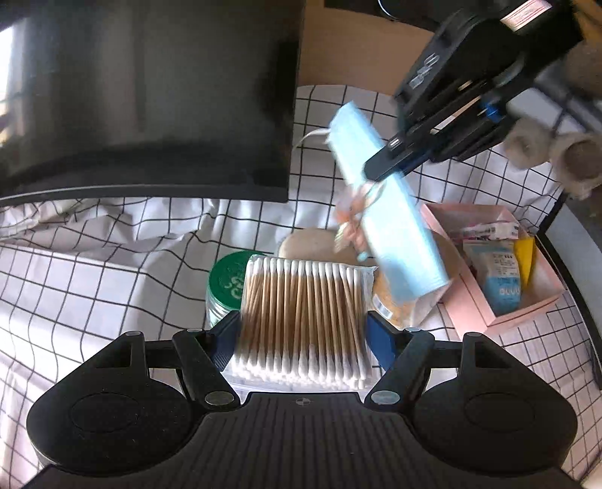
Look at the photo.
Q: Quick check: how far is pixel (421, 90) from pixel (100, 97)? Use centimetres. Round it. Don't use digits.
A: thirty centimetres
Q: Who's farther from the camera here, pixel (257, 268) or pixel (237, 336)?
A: pixel (257, 268)
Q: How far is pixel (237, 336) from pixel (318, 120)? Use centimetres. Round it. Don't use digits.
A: thirty-three centimetres
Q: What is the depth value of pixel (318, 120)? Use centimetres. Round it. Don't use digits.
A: thirty-seven centimetres
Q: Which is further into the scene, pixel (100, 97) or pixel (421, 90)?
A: pixel (100, 97)
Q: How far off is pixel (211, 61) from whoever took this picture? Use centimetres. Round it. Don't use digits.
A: twenty centimetres
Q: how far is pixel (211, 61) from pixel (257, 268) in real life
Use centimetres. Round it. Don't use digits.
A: nineteen centimetres
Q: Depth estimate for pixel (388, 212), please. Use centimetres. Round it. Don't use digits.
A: eighteen centimetres
